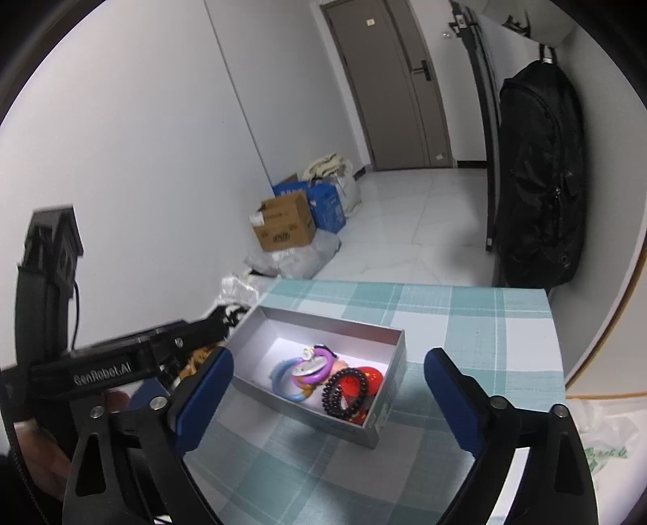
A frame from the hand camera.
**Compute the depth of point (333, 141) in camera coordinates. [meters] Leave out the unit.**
1.86

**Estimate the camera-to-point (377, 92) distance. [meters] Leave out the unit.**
1.82

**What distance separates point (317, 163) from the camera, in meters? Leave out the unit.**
1.40

